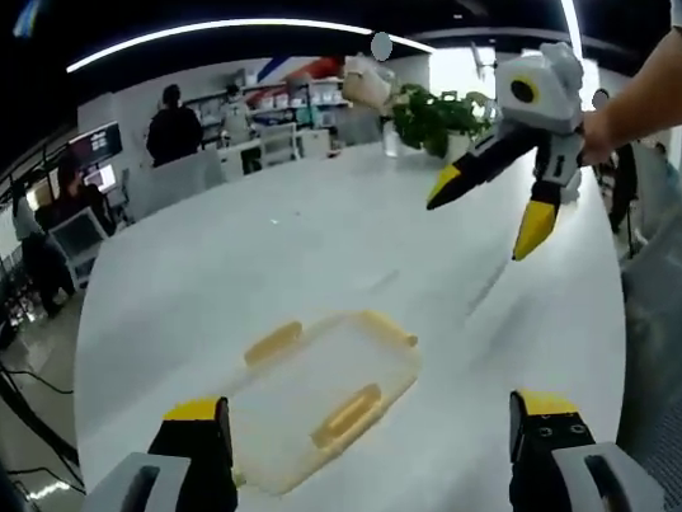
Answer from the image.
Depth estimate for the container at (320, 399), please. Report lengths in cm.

roughly 19.5 cm

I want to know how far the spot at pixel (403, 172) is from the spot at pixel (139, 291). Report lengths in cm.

roughly 73.7 cm

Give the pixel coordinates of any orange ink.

I can't find the orange ink in this picture.

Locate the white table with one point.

(274, 245)

